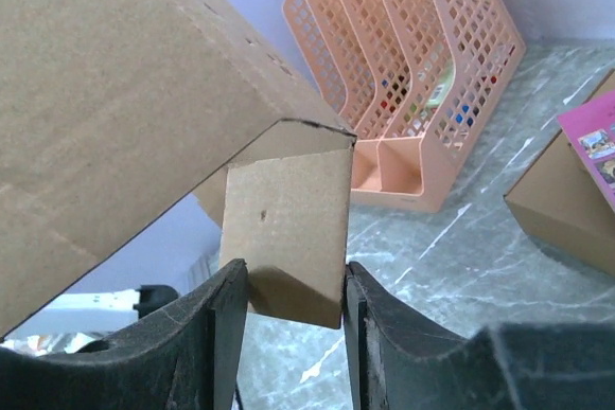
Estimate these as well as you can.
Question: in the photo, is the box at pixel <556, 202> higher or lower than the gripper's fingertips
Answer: In the photo, the box at pixel <556, 202> appears higher than the gripper's fingertips.

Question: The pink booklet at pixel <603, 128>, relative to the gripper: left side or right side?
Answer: Confirmed: right.

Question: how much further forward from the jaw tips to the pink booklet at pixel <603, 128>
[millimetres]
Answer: About 198mm, forward only.

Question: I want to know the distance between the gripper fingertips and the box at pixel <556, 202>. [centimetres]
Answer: approx 33.4cm

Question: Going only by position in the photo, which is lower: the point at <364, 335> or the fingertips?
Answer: In the photo, the point at <364, 335> appears lower than the fingertips.

